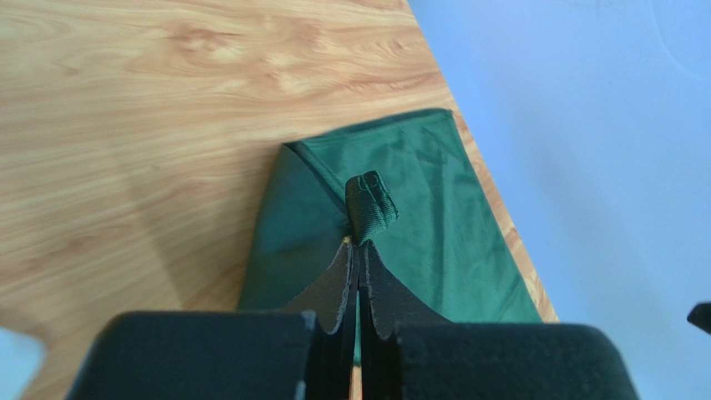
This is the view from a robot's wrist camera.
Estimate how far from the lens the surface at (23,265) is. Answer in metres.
0.157 m
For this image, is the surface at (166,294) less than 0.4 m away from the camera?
Yes
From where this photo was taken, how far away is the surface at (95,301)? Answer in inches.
6.7 in
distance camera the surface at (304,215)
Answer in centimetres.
26.0 cm
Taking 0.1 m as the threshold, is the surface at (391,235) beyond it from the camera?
Yes
